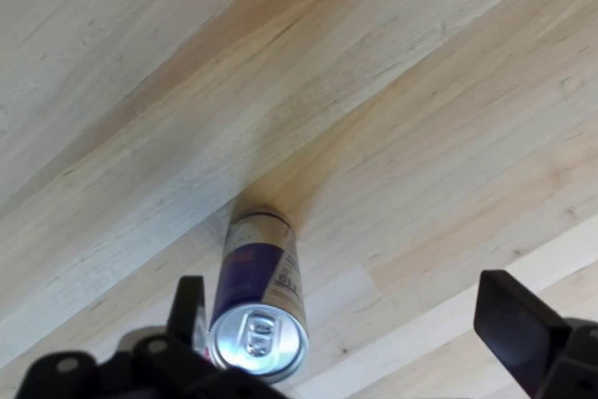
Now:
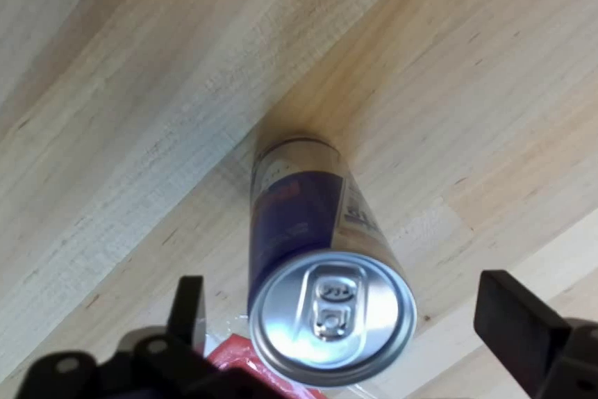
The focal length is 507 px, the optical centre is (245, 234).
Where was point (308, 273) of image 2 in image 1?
[247, 314]
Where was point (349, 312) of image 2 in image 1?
[269, 341]
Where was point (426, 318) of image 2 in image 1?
[344, 350]
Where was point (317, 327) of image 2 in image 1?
[249, 347]
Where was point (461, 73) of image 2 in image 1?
[380, 183]
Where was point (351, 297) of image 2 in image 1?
[270, 332]
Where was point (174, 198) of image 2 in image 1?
[169, 239]
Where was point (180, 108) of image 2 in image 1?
[183, 178]
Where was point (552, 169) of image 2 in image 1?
[439, 256]
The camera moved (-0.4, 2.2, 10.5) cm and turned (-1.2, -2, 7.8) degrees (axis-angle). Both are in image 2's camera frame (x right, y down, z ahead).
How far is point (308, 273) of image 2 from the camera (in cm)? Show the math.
Match in image 1: (247, 314)
Lens distortion: small
Without the rotation = (247, 314) rotated by (1.2, 2, -7.8) degrees = (275, 301)
Shift in x = 275 - 308 = -33 px
Pixels from centre = 275 - 245 = 30 px
Depth = (focal length * move right - pixels from centre * move ahead) / shift = (507 * (-0.4) - 30 * 10.5) / (-33) = (-202.8 - 315) / (-33) = -517.8 / (-33) = 15.7 cm
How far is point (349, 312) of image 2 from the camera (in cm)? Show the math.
Match in image 1: (269, 341)
Lens distortion: small
Without the rotation = (269, 341) rotated by (1.2, 2, -7.8) degrees = (300, 325)
Shift in x = 300 - 349 = -49 px
Pixels from centre = 300 - 245 = 55 px
Depth = (focal length * move right - pixels from centre * move ahead) / shift = (507 * (-0.4) - 55 * 10.5) / (-49) = (-202.8 - 577.5) / (-49) = -780.3 / (-49) = 15.9 cm
